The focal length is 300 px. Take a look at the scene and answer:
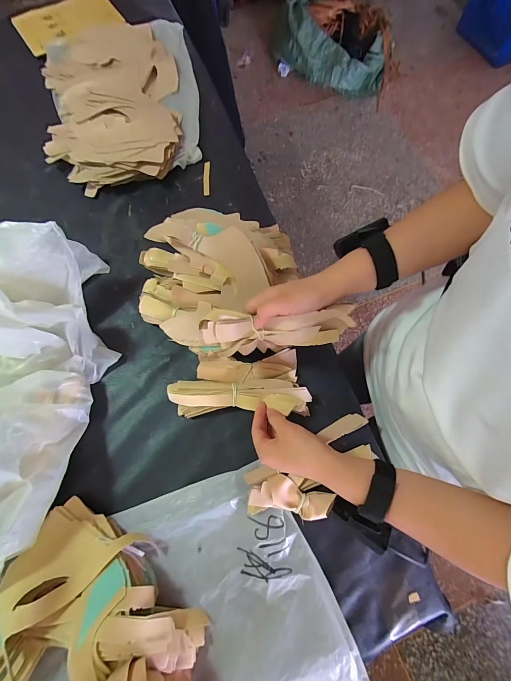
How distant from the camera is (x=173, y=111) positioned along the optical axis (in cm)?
62.2

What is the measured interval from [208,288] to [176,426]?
210 mm

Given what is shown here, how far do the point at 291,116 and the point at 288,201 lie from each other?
521 millimetres

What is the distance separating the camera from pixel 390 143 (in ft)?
5.07

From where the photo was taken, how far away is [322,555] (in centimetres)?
39.6

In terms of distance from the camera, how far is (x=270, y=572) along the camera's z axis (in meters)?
0.38

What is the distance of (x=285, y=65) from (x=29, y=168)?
66.83 inches

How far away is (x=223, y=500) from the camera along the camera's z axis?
40.7cm

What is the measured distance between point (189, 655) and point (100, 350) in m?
0.41

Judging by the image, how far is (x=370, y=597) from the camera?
38.6cm

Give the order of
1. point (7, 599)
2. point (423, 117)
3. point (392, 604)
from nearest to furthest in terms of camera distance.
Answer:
1. point (7, 599)
2. point (392, 604)
3. point (423, 117)

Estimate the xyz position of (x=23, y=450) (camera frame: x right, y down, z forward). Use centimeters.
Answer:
(-26.9, 12.8, 35.7)

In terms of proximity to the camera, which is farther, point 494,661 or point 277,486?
point 494,661

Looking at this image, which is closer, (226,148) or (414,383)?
(414,383)

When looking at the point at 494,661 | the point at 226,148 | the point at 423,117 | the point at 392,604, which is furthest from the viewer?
the point at 423,117

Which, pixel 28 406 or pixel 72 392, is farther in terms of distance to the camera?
pixel 72 392

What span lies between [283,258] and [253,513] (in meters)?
0.36

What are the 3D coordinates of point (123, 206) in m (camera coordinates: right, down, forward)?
(-0.240, -0.244, 0.571)

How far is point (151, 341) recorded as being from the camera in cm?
49.2

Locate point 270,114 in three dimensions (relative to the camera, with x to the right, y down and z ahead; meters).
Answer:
(0.081, -1.183, 1.632)

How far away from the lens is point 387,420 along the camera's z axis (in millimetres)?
443

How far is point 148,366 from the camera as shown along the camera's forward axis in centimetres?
48.1
